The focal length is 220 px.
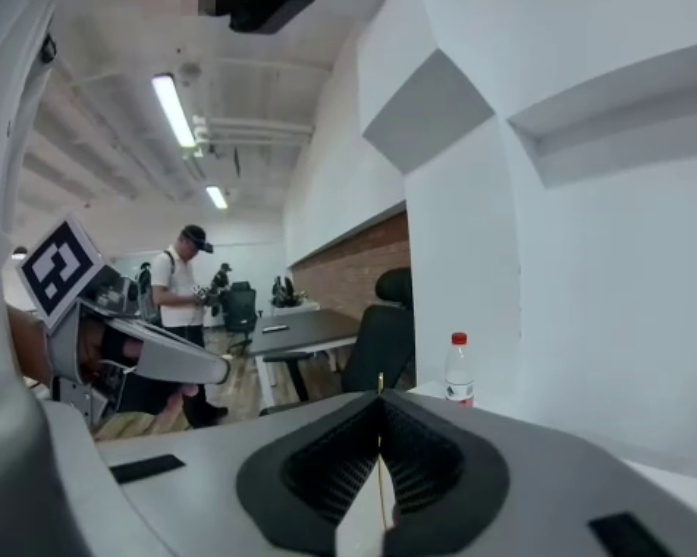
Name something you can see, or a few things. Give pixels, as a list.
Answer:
- person (178, 292)
- spoon (379, 449)

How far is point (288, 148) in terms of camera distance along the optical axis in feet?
10.110

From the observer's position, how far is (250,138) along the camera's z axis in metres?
2.333

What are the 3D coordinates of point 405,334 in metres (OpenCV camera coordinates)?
(0.237, 0.239, 0.893)

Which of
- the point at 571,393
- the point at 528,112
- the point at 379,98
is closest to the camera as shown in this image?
the point at 528,112

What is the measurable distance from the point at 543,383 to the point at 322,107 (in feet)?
8.748

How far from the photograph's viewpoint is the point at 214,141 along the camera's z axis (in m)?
2.219

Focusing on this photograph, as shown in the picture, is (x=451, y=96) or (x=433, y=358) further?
(x=433, y=358)

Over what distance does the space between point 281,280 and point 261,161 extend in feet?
6.738

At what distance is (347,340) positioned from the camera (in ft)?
4.384

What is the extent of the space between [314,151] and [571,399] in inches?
105.22

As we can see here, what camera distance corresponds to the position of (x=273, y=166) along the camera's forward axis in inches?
140.59

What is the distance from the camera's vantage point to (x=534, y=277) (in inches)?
15.38

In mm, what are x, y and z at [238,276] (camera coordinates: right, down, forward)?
(-2337, -46, 4556)

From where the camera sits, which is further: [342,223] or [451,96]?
[342,223]

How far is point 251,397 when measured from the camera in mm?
2005

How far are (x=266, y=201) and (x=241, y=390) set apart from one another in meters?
3.901

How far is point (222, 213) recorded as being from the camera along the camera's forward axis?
4.489 m
